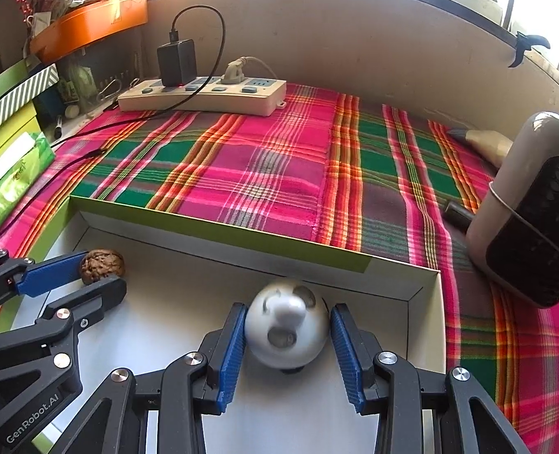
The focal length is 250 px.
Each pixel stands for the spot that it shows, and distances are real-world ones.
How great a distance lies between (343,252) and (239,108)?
0.772 feet

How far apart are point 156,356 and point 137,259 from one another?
0.065m

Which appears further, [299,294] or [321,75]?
[321,75]

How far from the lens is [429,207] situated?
0.192 m

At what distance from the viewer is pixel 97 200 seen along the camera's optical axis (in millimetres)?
132

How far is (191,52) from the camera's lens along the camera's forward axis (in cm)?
27.9

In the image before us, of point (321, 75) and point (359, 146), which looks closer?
point (359, 146)

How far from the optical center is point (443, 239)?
16.5 centimetres

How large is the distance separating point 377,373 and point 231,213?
0.135 metres

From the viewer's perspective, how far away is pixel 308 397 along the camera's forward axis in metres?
0.100

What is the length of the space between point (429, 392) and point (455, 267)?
0.413 feet

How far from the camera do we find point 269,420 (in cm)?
9.2

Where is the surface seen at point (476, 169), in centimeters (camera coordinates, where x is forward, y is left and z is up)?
(24.7, -25.1, 8.0)

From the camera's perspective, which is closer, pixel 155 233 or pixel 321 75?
pixel 155 233

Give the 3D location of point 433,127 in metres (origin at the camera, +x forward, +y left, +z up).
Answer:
(0.309, -0.227, 0.154)

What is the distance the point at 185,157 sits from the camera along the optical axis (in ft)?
0.719

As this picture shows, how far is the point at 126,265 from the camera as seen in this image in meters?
0.142

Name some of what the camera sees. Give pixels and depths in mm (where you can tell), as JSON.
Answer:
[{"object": "small heater", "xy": [544, 209]}, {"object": "walnut", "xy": [102, 266], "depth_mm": 117}, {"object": "white ball", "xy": [287, 329], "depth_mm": 101}]
